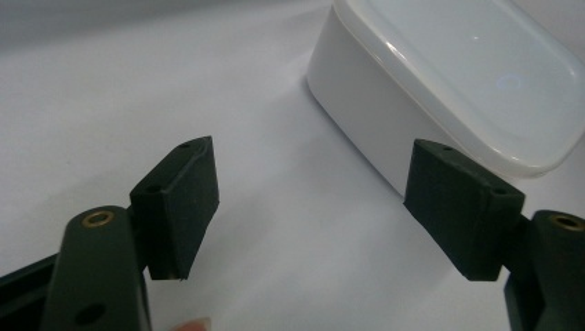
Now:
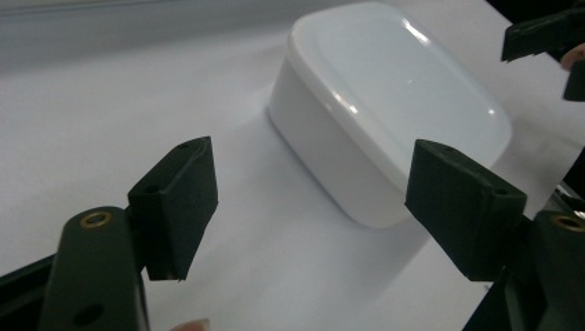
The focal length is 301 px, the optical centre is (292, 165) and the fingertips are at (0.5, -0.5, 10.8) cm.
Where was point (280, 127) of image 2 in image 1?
[320, 99]
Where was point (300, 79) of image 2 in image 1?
[348, 34]
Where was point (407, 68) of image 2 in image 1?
[471, 22]
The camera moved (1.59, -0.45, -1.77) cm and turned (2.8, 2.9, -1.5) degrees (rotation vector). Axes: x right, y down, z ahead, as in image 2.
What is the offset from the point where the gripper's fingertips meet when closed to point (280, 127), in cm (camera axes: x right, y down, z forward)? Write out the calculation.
Match in image 1: (320, 99)
Lens distortion: small
With the camera's turn undone = (320, 99) rotated by (-2.8, -2.9, 1.5) degrees = (306, 115)
Shift in x = 306 - 280 = 26 px
Pixels from centre = 306 - 292 = 14 px
Depth = (focal length * move right - pixels from centre * move ahead) / shift = (301 * 1.59 - 14 * (-1.77)) / 26 = (478.59 - (-24.78)) / 26 = 503.37 / 26 = 19.4 cm
Right of the camera = (x - centre x) * depth / focal length = (280 - 292) * 19.4 / 301 = -0.8 cm
Down from the camera = (y - centre y) * depth / focal length = (127 - 165) * 19.4 / 301 = -2.4 cm
From the fingertips = (right, down, depth) - fingertips = (-0.8, -2.4, 19.4) - (0.5, -0.5, 10.8) = (-1.3, -1.9, 8.6) cm
Between the fingers? no
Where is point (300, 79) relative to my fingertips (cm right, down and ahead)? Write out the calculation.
Match in image 1: (348, 34)
Lens distortion: small
With the camera's turn undone = (348, 34) rotated by (-2.8, -2.9, 1.5) degrees = (335, 53)
Shift in x = 335 - 300 = 35 px
Pixels from centre = 335 - 292 = 43 px
Depth = (focal length * move right - pixels from centre * move ahead) / shift = (301 * 1.59 - 43 * (-1.77)) / 35 = (478.59 - (-76.11)) / 35 = 554.7 / 35 = 15.8 cm
Right of the camera = (x - centre x) * depth / focal length = (300 - 292) * 15.8 / 301 = 0.4 cm
Down from the camera = (y - centre y) * depth / focal length = (79 - 165) * 15.8 / 301 = -4.5 cm
From the fingertips = (right, down, depth) - fingertips = (0.4, -4.5, 15.8) - (0.5, -0.5, 10.8) = (-0.1, -4.0, 5.0) cm
Between the fingers? no
